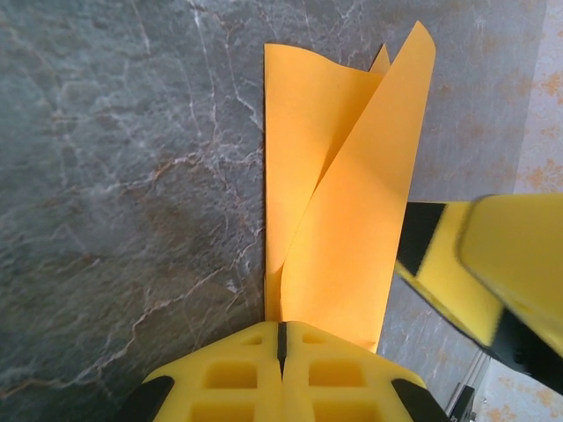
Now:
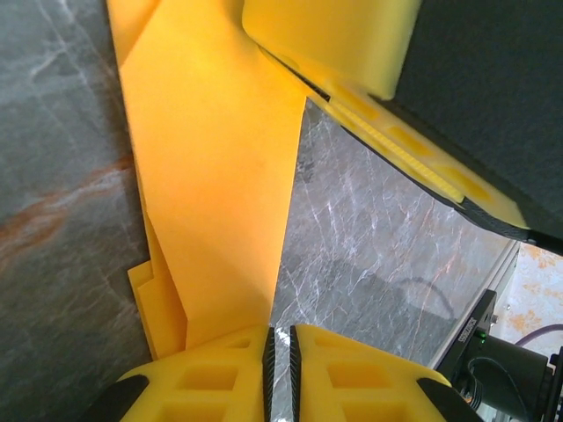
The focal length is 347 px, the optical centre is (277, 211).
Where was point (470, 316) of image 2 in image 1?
[452, 413]
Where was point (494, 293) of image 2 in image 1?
[472, 389]
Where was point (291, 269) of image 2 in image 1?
hidden
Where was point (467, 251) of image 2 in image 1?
[449, 354]
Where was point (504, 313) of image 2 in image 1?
[481, 407]
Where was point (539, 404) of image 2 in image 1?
out of view
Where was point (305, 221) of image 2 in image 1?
hidden
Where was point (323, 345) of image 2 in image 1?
on the gripper
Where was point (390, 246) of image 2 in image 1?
hidden
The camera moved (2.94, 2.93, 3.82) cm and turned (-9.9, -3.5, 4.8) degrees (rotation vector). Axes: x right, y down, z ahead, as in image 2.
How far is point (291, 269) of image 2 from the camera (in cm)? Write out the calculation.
In image 1: hidden, so can't triangulate
Depth by eye ≈ 10.5 cm
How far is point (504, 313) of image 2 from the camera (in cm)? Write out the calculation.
In image 1: (481, 407)
Lens distortion: small
Without the rotation = (481, 407) rotated by (9.9, 3.5, -4.8) degrees = (507, 323)
Shift in y = 323 − 313 = 10 px
Pixels from centre = 323 − 211 = 112 px
Depth = (focal length × move down − pixels from centre × move ahead) / shift = (347 × 2.93 − 112 × 3.82) / 10 = (1016.71 − 427.84) / 10 = 588.87 / 10 = 58.9 cm
